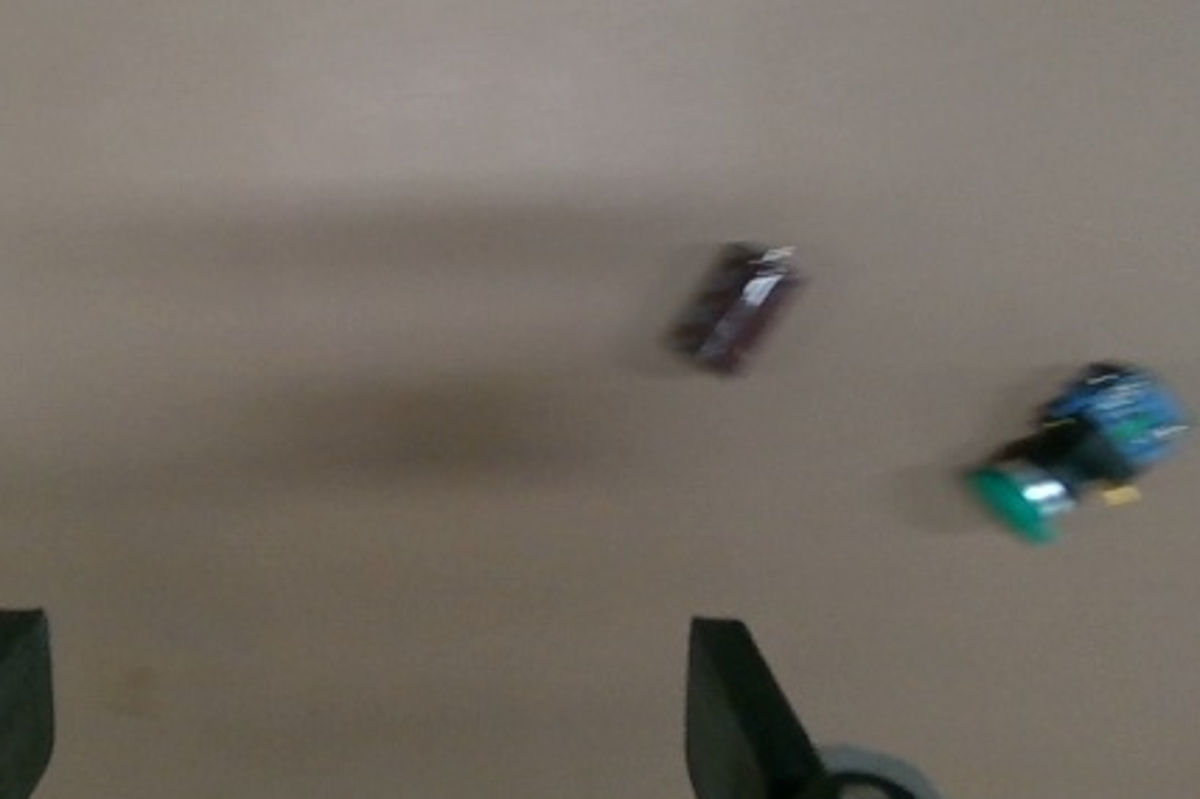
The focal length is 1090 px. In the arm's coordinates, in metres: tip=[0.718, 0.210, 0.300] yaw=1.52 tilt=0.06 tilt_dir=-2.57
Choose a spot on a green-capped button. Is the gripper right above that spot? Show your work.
Green-capped button: at (1075, 452)
Spot straight below the gripper: (444, 340)
Error right in the picture ≈ 0.256 m
Error up in the picture ≈ -0.044 m
Picture right, in the arm's axes = (cos(yaw), sin(yaw)) = (cos(1.52), sin(1.52)) = (0.051, 0.999)
Picture up, in the arm's axes = (-sin(yaw), cos(yaw)) = (-0.999, 0.051)
Move = error right × picture right + error up × picture up = 0.256 × (0.051, 0.999) + (-0.044) × (-0.999, 0.051) = (0.057, 0.254) m
Goal = tip + move = (0.718, 0.210) + (0.057, 0.254) = (0.775, 0.464) m
Length of the move = √(0.057² + 0.254²) = 0.260 m
Lined up (within 0.02 m)? 0.260 ≥ 0.02, so no
